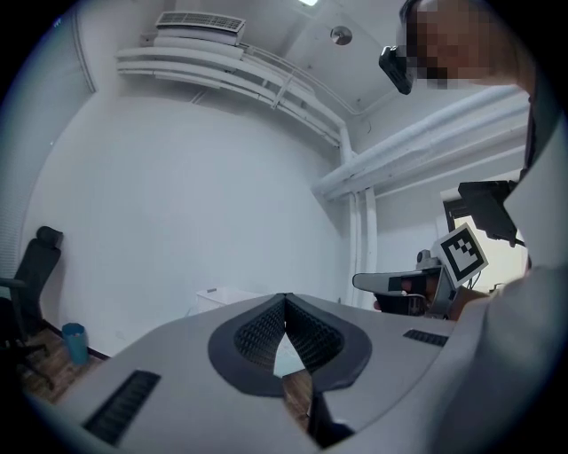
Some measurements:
Point (361,220) and the basket near (222,298): which is further from the camera?
Point (361,220).
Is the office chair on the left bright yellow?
No, the office chair on the left is black.
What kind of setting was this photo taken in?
It was taken in an indoor room with white walls and white pipes running near the ceiling.
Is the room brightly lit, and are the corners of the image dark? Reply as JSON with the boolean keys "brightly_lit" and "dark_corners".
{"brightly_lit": true, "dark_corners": true}
